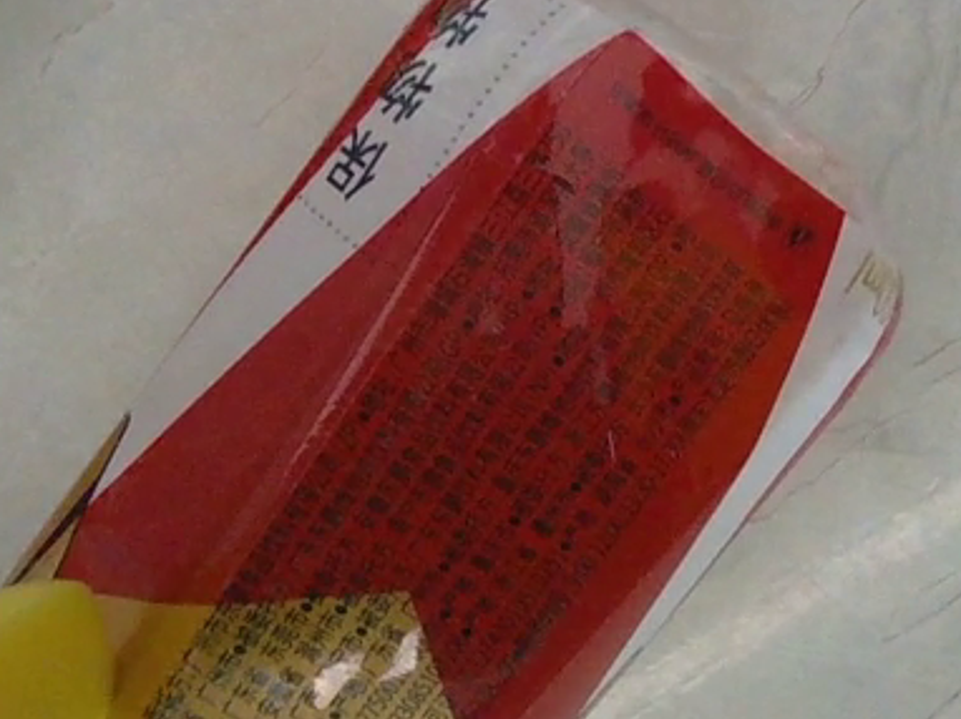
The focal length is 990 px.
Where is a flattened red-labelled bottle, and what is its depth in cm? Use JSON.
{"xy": [532, 458], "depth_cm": 9.5}
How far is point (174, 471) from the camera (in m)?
0.095
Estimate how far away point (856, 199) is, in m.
0.165
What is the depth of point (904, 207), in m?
0.165
